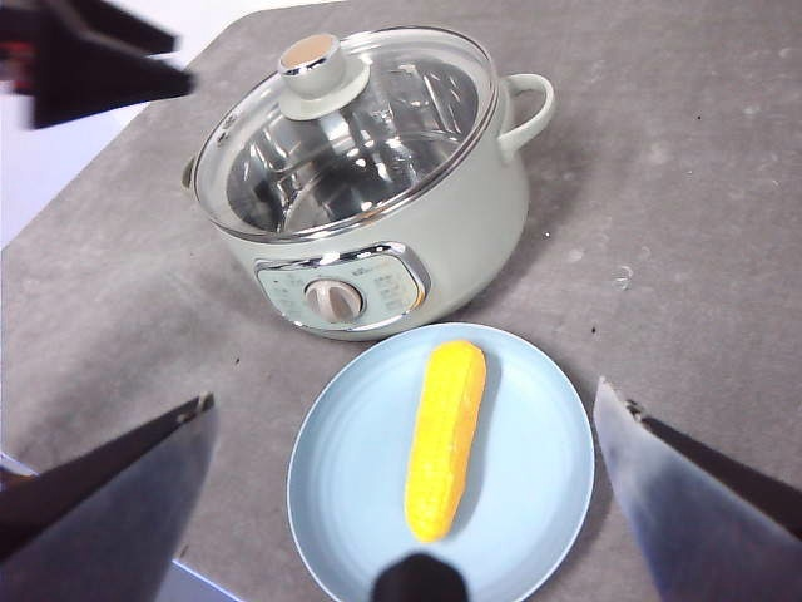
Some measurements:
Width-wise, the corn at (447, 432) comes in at 4 centimetres.
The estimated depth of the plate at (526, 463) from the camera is 36 centimetres.
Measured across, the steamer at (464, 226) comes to 24 centimetres.
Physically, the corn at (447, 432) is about 13 centimetres in length.
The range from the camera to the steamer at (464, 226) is 38 centimetres.
